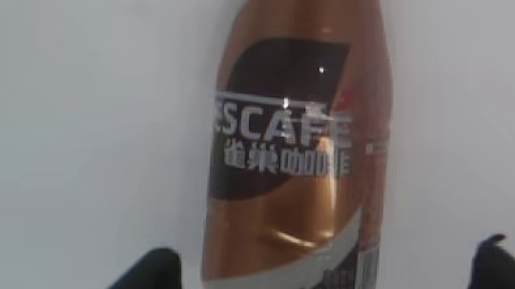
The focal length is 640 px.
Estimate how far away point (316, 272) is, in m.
0.19
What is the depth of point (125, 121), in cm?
23.6
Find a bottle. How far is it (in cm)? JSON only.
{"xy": [303, 103], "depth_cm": 18.3}
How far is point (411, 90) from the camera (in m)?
0.24
